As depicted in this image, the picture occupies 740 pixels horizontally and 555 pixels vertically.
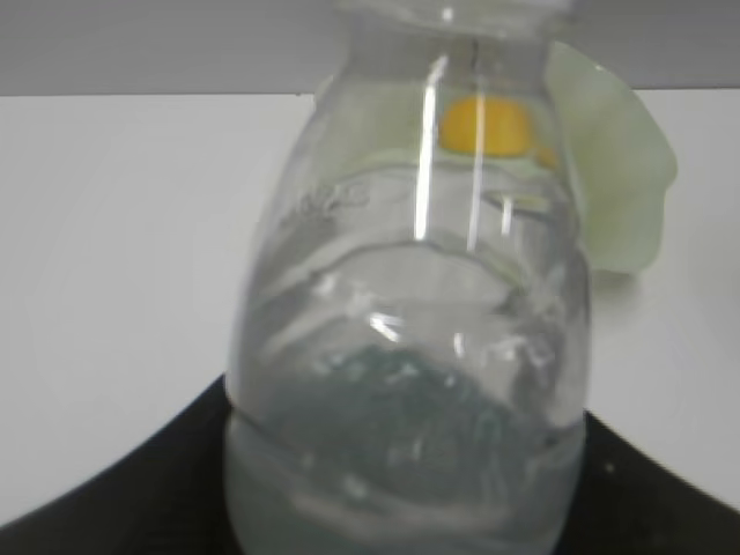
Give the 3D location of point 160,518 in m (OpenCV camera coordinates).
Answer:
(-0.026, 0.032, 0.071)

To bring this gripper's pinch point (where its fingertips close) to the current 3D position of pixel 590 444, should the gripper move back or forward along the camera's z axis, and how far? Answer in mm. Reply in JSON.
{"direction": "back", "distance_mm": 32}

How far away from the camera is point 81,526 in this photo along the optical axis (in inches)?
2.59

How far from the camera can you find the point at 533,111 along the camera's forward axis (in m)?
0.393

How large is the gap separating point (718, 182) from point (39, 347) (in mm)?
429

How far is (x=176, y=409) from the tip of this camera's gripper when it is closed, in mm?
209

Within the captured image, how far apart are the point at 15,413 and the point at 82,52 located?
257mm

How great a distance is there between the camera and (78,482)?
10.87 inches

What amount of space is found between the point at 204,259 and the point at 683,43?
0.359 metres

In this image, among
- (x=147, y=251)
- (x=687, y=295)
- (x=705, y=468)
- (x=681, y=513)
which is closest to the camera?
(x=681, y=513)

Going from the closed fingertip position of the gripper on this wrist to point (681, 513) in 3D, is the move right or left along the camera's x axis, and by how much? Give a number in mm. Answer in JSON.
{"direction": "right", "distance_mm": 35}

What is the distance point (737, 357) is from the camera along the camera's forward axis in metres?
0.306

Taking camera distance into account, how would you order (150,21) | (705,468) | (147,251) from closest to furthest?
(705,468) < (147,251) < (150,21)

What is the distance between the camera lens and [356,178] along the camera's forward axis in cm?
36.5

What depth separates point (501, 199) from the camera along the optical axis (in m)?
0.360

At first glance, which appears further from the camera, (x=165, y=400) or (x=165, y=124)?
(x=165, y=124)

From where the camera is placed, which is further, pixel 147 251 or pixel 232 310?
pixel 147 251

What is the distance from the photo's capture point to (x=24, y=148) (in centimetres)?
41.1

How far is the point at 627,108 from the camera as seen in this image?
0.351 meters

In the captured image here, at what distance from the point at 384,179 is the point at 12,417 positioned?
24.4 centimetres

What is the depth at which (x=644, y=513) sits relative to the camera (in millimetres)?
69

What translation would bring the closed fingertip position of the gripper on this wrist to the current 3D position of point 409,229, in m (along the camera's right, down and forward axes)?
(0.022, -0.048, 0.220)

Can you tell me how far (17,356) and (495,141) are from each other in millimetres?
312

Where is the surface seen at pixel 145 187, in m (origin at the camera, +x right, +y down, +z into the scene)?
(-0.152, -0.047, 0.387)

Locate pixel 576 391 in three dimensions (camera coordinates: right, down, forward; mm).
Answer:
(105, 69, 293)

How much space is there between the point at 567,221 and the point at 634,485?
0.978 feet
